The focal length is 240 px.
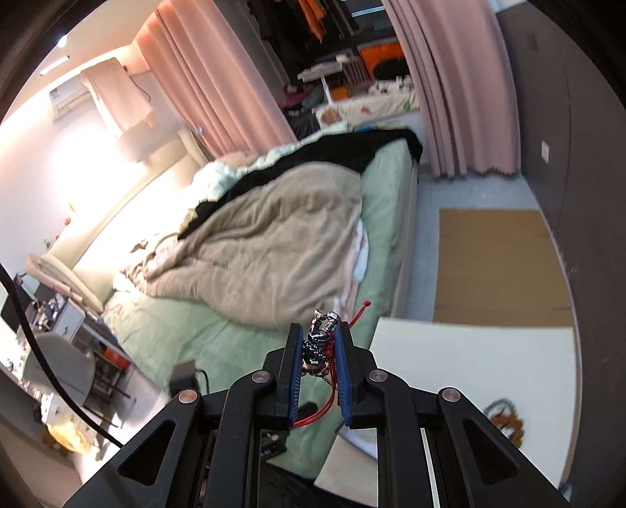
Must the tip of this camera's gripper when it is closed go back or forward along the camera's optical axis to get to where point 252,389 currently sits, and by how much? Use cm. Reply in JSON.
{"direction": "back", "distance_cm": 5.8}

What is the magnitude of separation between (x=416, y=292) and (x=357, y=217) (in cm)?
49.7

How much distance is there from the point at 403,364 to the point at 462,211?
116.6 cm

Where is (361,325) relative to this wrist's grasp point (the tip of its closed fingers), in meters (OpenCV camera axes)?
(0.095, 0.085, 0.373)

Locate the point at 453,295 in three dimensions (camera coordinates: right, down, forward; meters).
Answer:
(0.581, 0.112, 0.904)

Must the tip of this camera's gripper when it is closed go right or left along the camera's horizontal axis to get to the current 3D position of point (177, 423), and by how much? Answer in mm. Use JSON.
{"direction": "left", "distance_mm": 42}

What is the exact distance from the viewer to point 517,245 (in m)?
0.879

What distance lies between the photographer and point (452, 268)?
992mm

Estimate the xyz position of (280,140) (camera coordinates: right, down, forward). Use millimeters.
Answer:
(-285, -1021, 1710)

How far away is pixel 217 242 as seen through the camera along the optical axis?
858mm

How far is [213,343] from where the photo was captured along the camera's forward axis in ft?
2.046

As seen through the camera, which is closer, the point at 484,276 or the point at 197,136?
the point at 484,276

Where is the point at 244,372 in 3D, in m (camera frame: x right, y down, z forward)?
(-0.169, 0.246, 0.517)

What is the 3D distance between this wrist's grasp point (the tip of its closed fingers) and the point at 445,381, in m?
0.346

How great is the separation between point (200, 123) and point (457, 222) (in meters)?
2.271

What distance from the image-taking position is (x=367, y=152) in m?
1.055

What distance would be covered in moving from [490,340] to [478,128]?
1403 millimetres

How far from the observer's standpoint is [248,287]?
2.034 feet

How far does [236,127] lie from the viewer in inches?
68.75

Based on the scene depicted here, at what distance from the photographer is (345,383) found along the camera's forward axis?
0.076 meters

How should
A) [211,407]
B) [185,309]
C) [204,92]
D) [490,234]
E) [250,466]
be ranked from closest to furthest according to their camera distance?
[250,466] < [211,407] < [185,309] < [490,234] < [204,92]

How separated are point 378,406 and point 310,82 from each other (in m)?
2.805

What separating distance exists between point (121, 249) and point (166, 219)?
54.1 centimetres

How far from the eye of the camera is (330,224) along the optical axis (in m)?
0.679

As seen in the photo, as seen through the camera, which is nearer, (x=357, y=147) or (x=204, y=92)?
(x=357, y=147)

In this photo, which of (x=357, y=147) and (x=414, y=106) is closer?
(x=357, y=147)

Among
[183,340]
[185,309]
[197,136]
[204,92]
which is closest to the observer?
[183,340]
